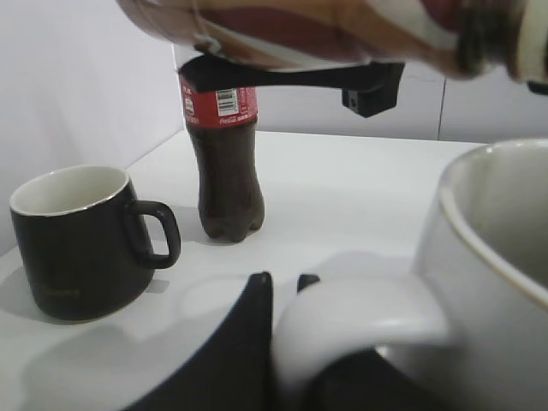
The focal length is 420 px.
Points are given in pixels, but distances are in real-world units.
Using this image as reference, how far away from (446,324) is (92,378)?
252 millimetres

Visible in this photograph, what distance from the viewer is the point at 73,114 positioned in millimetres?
455

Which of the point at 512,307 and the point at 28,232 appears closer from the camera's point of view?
the point at 512,307

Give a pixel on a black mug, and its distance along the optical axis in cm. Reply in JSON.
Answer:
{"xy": [78, 244], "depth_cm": 28.2}

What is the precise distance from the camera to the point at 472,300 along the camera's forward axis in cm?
6.9

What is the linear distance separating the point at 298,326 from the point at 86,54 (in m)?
0.481

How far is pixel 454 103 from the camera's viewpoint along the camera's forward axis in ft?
1.957

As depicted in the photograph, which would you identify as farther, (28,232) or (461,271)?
(28,232)

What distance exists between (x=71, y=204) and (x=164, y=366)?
0.152 m

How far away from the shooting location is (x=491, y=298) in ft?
0.213

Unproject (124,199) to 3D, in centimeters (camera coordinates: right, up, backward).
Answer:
(-10.7, -0.6, -30.1)

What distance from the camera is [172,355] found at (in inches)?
10.72

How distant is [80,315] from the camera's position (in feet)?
0.980

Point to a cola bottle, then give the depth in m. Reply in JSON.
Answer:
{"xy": [224, 163], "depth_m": 0.353}

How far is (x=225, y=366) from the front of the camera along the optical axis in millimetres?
73

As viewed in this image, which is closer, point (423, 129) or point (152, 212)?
point (152, 212)

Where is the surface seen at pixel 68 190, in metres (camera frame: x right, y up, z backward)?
(-0.161, 0.000, -0.334)

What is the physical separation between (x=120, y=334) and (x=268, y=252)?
13.4 centimetres

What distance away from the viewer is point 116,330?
0.965ft
